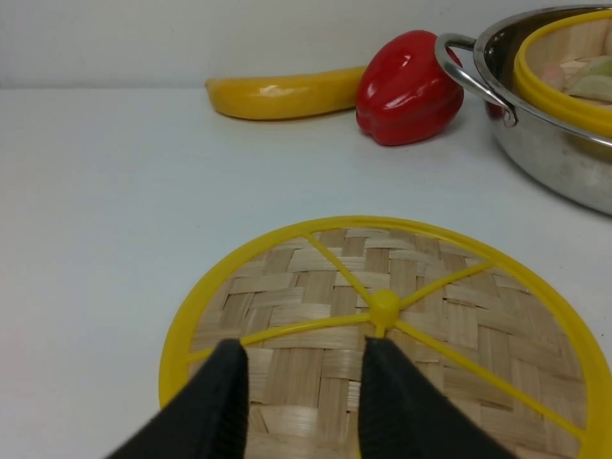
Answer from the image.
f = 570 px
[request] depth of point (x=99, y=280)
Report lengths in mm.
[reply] 344 mm
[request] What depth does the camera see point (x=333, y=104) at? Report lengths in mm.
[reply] 507 mm
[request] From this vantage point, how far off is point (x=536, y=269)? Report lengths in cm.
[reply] 35.8 cm
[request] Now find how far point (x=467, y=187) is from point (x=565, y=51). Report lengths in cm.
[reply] 18.8 cm
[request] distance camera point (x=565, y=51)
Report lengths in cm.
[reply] 51.7 cm
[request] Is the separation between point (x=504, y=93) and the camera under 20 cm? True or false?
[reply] False
